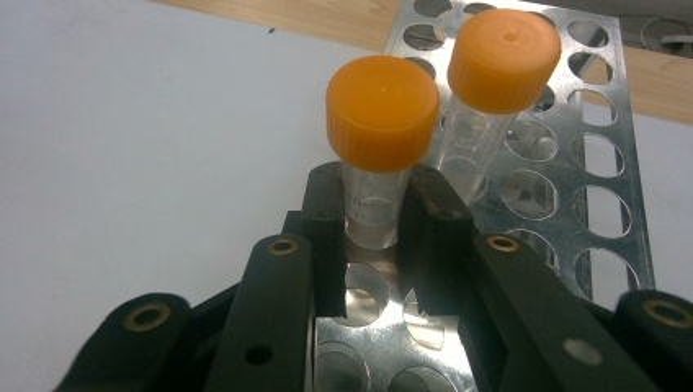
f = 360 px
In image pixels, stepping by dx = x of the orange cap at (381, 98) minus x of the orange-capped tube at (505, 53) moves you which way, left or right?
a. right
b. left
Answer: b
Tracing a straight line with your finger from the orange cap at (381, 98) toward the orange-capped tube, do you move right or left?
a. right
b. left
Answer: a
